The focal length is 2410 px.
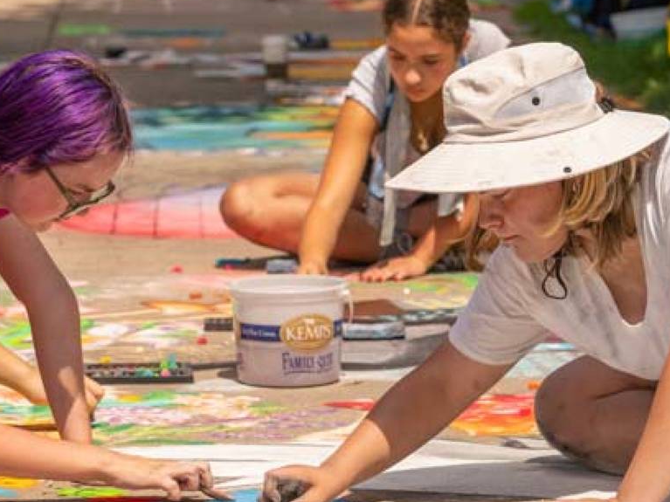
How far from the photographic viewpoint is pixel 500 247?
3.95m

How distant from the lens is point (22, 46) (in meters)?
12.0

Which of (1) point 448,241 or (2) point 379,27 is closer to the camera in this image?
(1) point 448,241

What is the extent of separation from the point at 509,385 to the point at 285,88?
5328mm

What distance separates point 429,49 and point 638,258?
2121 mm

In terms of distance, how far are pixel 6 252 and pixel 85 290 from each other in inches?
81.6

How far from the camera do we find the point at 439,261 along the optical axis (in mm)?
6650

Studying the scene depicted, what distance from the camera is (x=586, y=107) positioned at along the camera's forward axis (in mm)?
3677

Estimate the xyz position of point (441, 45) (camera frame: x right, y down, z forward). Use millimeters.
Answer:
(259, -499, 5853)

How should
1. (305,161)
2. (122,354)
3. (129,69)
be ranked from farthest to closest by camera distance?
(129,69) > (305,161) > (122,354)

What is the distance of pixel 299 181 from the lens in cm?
684

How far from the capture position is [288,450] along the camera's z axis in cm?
462

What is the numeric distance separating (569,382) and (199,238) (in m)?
2.97

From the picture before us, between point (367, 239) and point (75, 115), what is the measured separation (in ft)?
9.86

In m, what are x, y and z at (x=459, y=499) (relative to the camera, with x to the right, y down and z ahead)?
(0.22, 0.43, 4.17)

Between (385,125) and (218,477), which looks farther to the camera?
(385,125)

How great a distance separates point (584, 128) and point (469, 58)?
245 cm

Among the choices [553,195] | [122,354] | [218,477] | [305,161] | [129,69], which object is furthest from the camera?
[129,69]

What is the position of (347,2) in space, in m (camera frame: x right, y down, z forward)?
(0.07, -1.51, 14.61)

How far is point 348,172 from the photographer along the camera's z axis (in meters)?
6.28

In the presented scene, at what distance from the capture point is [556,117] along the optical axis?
3.65 meters

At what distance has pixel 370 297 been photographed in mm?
6269

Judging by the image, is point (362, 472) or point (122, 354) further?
point (122, 354)
